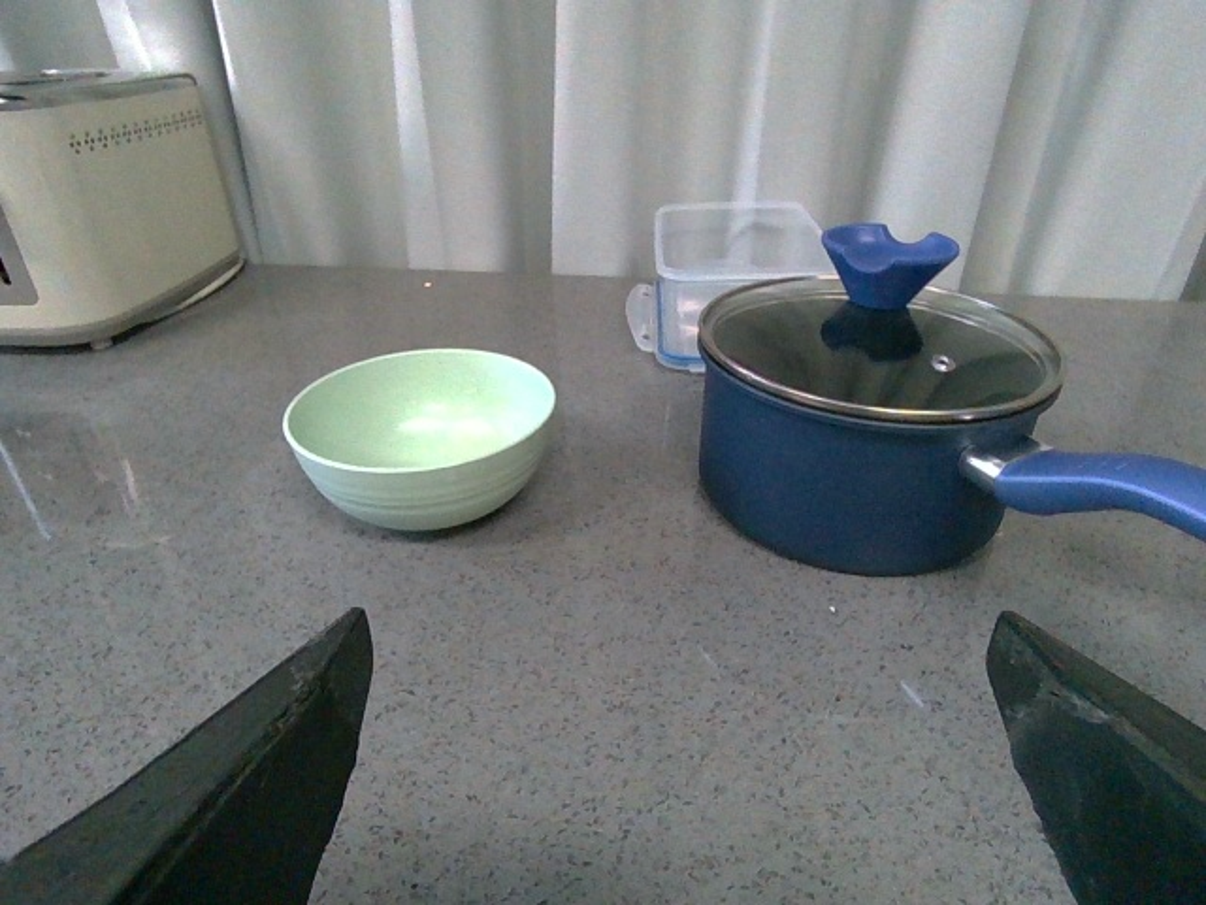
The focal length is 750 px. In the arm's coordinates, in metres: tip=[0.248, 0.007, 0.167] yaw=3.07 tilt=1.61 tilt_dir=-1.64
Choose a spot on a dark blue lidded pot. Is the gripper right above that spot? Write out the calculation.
Dark blue lidded pot: at (867, 425)
Spot straight below the gripper: below the picture
Error right in the picture ~ 0.095 m
Error up in the picture ~ 0.196 m
Picture right, in the arm's axes = (cos(yaw), sin(yaw)) = (cos(3.07), sin(3.07)) = (-0.997, 0.072)
Picture up, in the arm's axes = (-sin(yaw), cos(yaw)) = (-0.072, -0.997)
Move = error right * picture right + error up * picture up = 0.095 * (-0.997, 0.072) + 0.196 * (-0.072, -0.997) = (-0.109, -0.189) m
New position = tip + move = (0.248, 0.007) + (-0.109, -0.189) = (0.139, -0.182) m
Length of the move = sqrt((-0.109)**2 + (-0.189)**2) = 0.218 m
Lined up (within 0.02 m)? 0.218 >= 0.02, so no
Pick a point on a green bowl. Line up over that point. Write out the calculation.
Green bowl: at (421, 436)
Spot straight below the gripper: below the picture
Error right in the picture ~ -0.120 m
Error up in the picture ~ 0.314 m
Picture right, in the arm's axes = (cos(yaw), sin(yaw)) = (cos(3.07), sin(3.07)) = (-0.997, 0.072)
Picture up, in the arm's axes = (-sin(yaw), cos(yaw)) = (-0.072, -0.997)
Move = error right * picture right + error up * picture up = -0.120 * (-0.997, 0.072) + 0.314 * (-0.072, -0.997) = (0.097, -0.322) m
New position = tip + move = (0.248, 0.007) + (0.097, -0.322) = (0.345, -0.315) m
Length of the move = sqrt(0.097**2 + (-0.322)**2) = 0.336 m
Lined up to begin with (within 0.02 m)? 0.336 >= 0.02, so no
